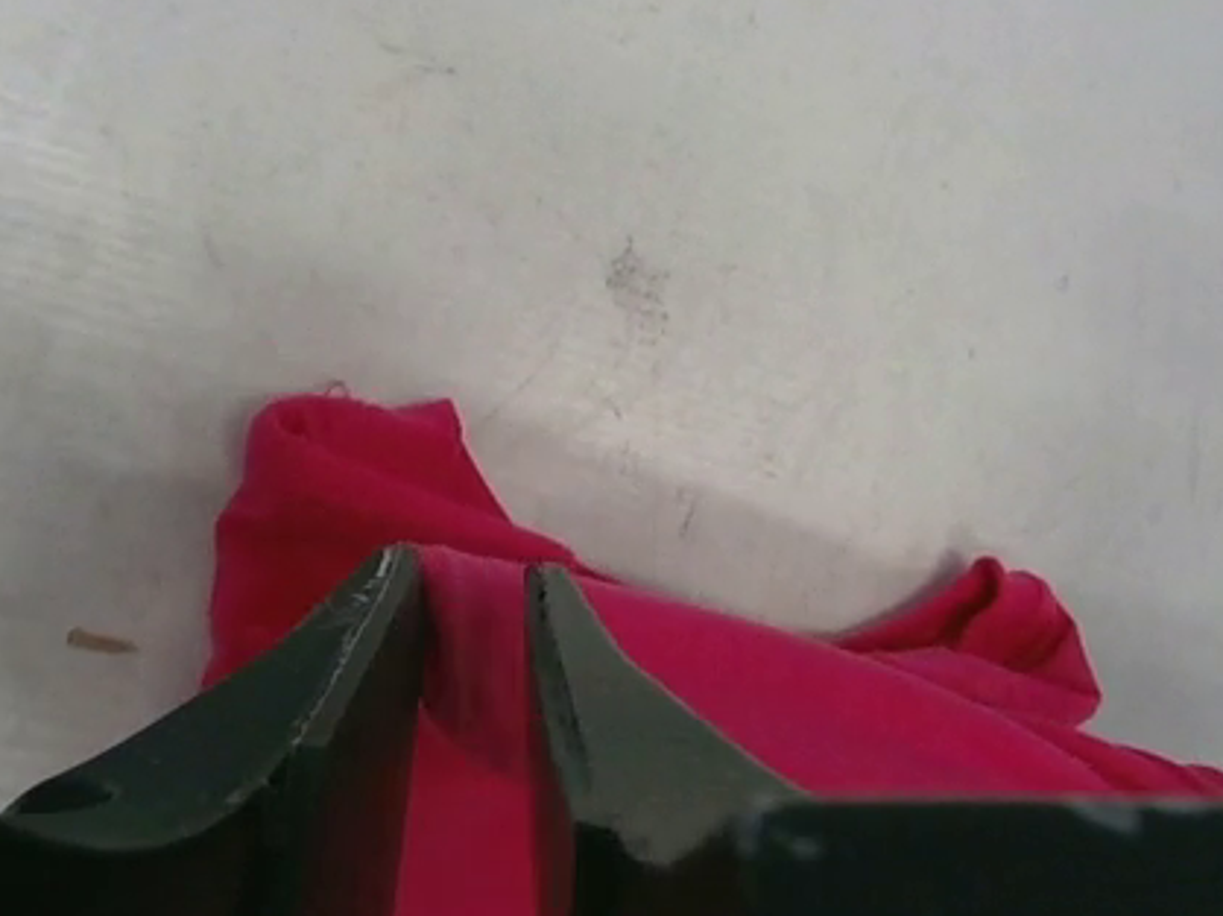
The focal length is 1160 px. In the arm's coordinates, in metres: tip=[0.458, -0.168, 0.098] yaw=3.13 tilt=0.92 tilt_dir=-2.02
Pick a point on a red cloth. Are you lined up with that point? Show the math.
Red cloth: at (384, 475)
Spot straight below the gripper: (455, 579)
Gap right in the picture ≈ 0.016 m (measured in the arm's xy plane; from this camera angle, the point appears left of the landing spot)
Gap up in the picture ≈ 0.007 m
Picture right, in the arm's axes = (cos(yaw), sin(yaw)) = (cos(3.13), sin(3.13)) = (-1.000, 0.012)
Picture up, in the arm's axes = (-sin(yaw), cos(yaw)) = (-0.012, -1.000)
Move = gap right × picture right + gap up × picture up = 0.016 × (-1.000, 0.012) + 0.007 × (-0.012, -1.000) = (-0.016, -0.007) m
Target = tip + move = (0.458, -0.168) + (-0.016, -0.007) = (0.442, -0.175) m
Distance to move = √((-0.016)² + (-0.007)²) = 0.017 m
Lined up (within 0.02 m)? 0.017 < 0.02, so yes
